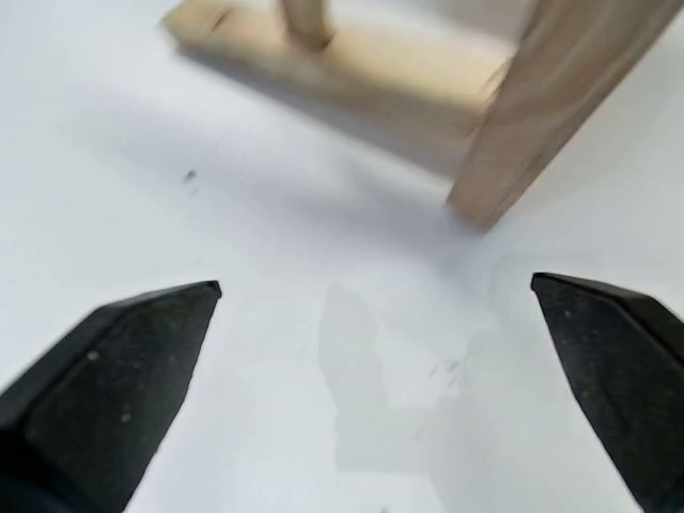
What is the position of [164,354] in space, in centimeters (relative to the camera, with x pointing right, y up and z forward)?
(-4.2, -1.8, 7.4)

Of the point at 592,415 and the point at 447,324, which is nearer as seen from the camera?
the point at 592,415

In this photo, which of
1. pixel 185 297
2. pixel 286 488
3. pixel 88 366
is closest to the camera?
pixel 88 366

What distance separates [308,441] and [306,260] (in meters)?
0.084

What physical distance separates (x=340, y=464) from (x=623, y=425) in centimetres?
10.4

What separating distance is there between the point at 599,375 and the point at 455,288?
8.7cm

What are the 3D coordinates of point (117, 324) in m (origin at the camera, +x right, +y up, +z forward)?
(-0.045, -0.010, 0.062)

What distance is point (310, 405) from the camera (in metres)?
0.143

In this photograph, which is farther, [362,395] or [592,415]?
[362,395]

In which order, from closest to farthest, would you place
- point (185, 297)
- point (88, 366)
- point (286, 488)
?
1. point (88, 366)
2. point (185, 297)
3. point (286, 488)

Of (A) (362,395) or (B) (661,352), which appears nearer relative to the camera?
(B) (661,352)

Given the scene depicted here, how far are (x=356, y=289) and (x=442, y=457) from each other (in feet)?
0.268

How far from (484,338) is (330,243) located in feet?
0.289

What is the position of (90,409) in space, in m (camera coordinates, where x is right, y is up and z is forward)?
(-0.045, -0.024, 0.056)

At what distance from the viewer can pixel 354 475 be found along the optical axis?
0.134m

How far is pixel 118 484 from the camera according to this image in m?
0.061

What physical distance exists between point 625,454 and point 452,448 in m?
0.081

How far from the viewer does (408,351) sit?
0.493 ft

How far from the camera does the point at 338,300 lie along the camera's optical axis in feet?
0.523

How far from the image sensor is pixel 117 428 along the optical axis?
0.200 feet

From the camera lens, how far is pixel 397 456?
13.6cm

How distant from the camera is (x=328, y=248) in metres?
0.169

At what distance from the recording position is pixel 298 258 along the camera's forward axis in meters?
0.167
